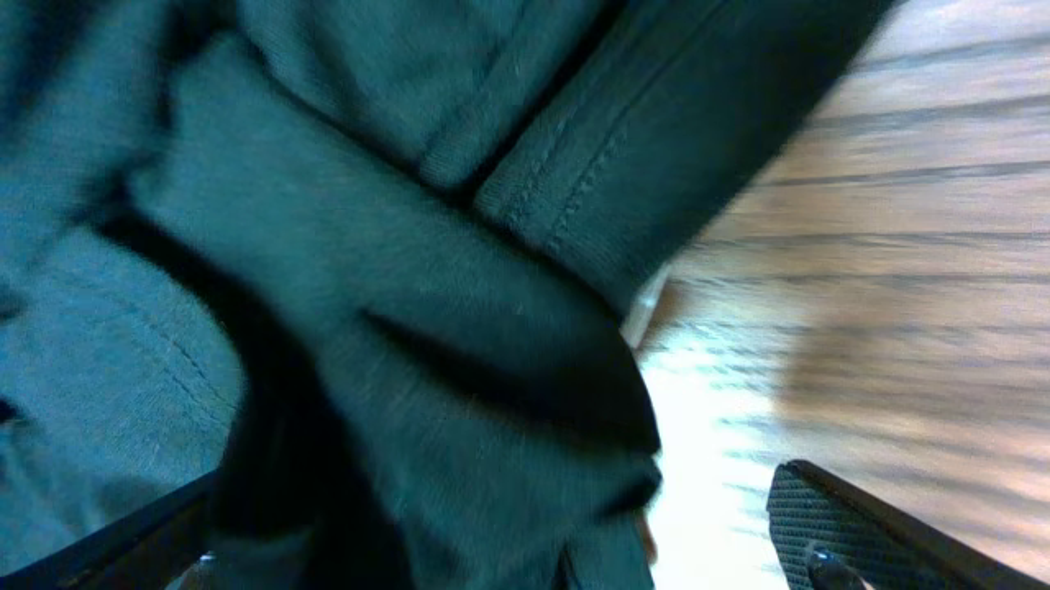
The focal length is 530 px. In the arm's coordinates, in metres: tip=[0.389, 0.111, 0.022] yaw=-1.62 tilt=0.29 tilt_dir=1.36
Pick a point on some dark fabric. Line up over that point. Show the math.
Dark fabric: at (274, 289)
Going straight down, the gripper lands at: (519, 487)
Offset right in the picture ≈ -0.048 m
Offset up in the picture ≈ 0.032 m
Picture right, in the arm's axes = (cos(yaw), sin(yaw)) = (cos(-1.62), sin(-1.62)) = (-0.049, -0.999)
Picture up, in the arm's axes = (-sin(yaw), cos(yaw)) = (0.999, -0.049)
Move = offset right · picture right + offset up · picture up = -0.048 · (-0.049, -0.999) + 0.032 · (0.999, -0.049) = (0.034, 0.046) m
Goal = tip + move = (0.389, 0.111) + (0.034, 0.046) = (0.423, 0.157) m
Length of the move = √(0.034² + 0.046²) = 0.057 m
Already lined up (within 0.02 m)? 0.057 ≥ 0.02, so no
